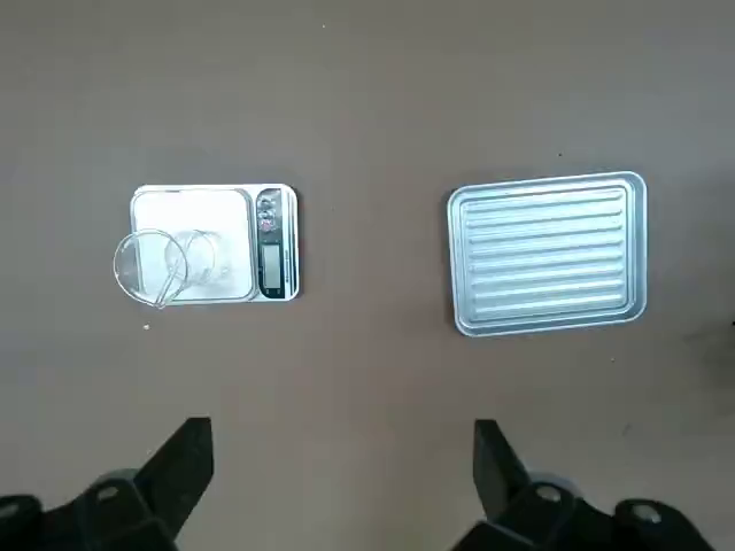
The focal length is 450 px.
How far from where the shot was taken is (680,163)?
574 millimetres

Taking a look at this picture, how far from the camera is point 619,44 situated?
1.805ft

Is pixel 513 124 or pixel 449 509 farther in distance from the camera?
pixel 449 509

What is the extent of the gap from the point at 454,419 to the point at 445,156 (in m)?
0.357

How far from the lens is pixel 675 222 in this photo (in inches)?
23.03

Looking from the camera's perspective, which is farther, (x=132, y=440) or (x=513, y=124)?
(x=132, y=440)

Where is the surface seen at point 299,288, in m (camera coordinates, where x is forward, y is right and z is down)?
(0.591, -0.093, 0.009)

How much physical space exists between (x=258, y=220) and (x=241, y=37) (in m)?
0.226

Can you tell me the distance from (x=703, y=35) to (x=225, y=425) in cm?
79.9

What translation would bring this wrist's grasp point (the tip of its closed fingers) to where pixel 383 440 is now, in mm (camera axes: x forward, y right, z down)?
(468, 27, 171)

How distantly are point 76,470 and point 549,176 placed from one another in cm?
76.3

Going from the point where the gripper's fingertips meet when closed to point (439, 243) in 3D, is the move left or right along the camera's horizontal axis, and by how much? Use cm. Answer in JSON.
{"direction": "right", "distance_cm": 10.0}

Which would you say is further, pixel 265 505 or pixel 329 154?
pixel 265 505

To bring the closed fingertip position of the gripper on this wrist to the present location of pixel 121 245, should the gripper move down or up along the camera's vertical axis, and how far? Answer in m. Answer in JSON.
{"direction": "up", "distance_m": 0.089}

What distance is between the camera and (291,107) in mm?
557

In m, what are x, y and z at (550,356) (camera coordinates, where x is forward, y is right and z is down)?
(0.610, 0.249, 0.102)

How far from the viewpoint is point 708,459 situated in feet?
2.089

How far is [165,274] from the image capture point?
53.4 cm

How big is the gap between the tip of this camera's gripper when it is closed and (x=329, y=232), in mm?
442

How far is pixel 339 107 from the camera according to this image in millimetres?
558

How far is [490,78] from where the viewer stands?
55.5 centimetres

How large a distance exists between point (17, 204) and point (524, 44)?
67.5 cm

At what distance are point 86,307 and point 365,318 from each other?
37.3cm

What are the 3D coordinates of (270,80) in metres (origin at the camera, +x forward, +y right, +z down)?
(0.552, -0.123, -0.250)

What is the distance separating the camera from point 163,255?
53.7 centimetres
